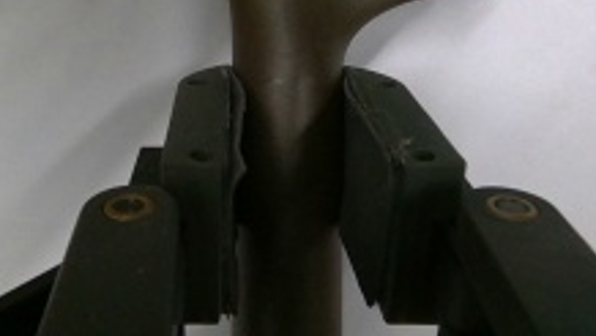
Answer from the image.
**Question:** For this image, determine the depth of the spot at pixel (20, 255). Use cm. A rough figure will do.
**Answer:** 11 centimeters

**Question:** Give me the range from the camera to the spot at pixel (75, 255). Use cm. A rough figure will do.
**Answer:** 6 centimeters

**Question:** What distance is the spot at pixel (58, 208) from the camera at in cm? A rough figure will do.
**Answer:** 11 centimeters

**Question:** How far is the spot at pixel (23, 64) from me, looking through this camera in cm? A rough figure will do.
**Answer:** 11 centimeters

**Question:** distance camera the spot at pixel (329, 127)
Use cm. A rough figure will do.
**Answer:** 9 centimeters

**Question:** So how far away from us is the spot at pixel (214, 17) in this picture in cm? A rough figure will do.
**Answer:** 11 centimeters

